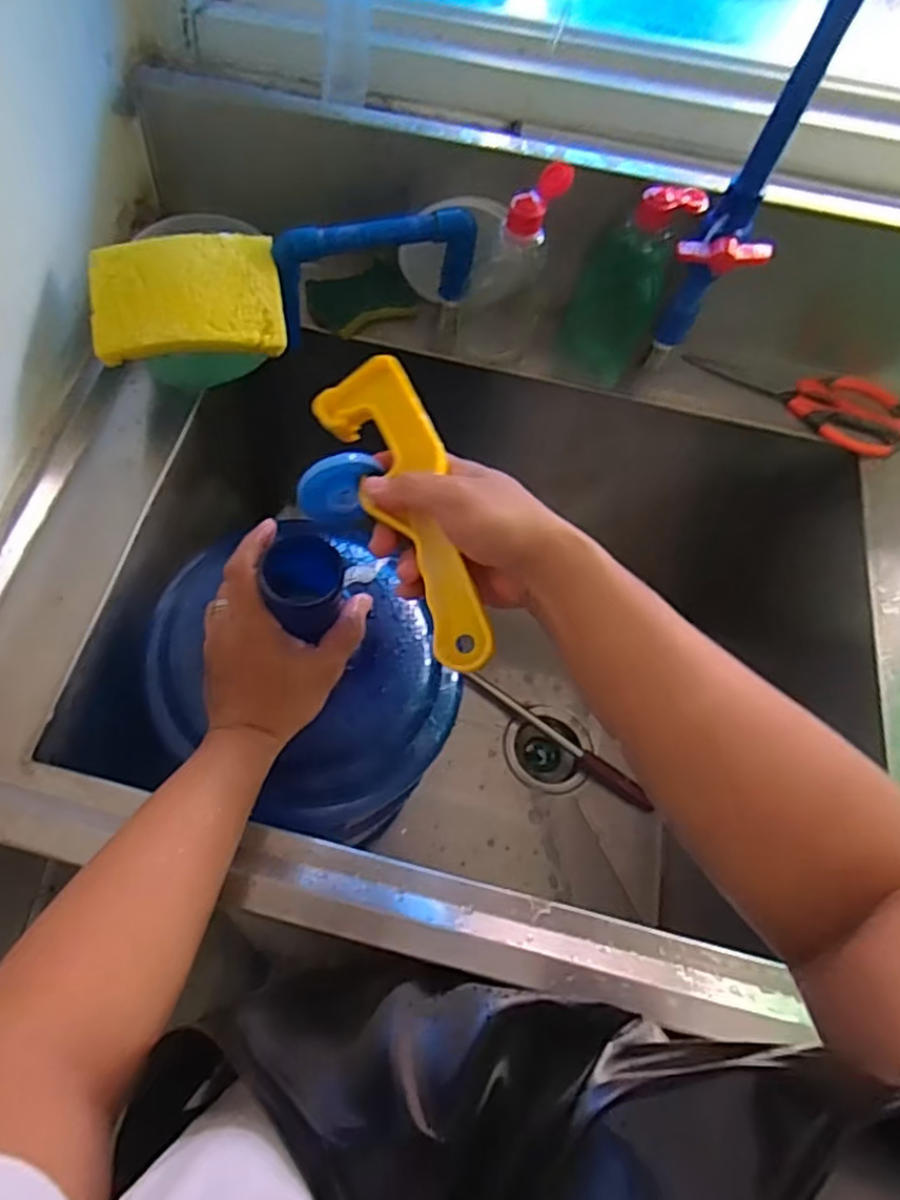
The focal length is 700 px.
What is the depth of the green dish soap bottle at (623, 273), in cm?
62.9
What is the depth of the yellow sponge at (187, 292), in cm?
56.2
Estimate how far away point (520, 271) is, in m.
0.583
